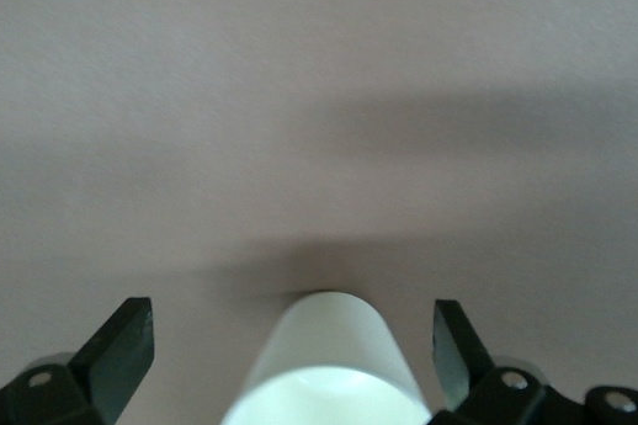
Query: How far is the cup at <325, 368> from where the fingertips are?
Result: The fingertips are 0.7 in from the cup at <325, 368>.
